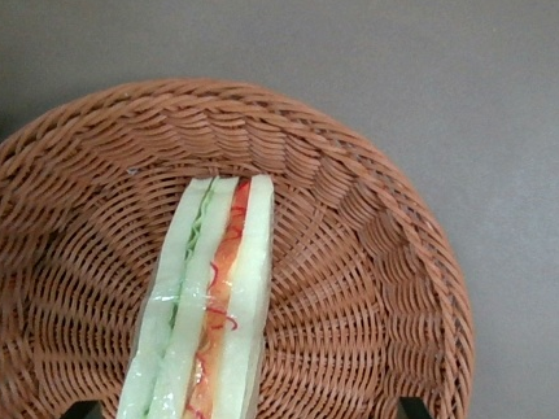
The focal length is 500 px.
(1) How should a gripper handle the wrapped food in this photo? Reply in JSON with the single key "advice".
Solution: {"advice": "Grip it gently by its sides so that the soft layers aren't squashed and the clear wrapping isn't torn."}
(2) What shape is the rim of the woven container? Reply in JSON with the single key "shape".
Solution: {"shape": "round"}
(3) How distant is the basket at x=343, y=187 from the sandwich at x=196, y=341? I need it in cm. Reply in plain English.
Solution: That's roughly 11.0 cm.
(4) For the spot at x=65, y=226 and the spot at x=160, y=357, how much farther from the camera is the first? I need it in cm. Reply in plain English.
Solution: By about 8.8 cm.
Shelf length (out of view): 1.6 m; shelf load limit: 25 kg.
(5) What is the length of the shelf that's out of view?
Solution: 1.6 m
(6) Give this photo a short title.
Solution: Wrapped sandwich in a wicker basket
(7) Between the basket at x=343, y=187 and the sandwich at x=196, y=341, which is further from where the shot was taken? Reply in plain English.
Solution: I think the basket.
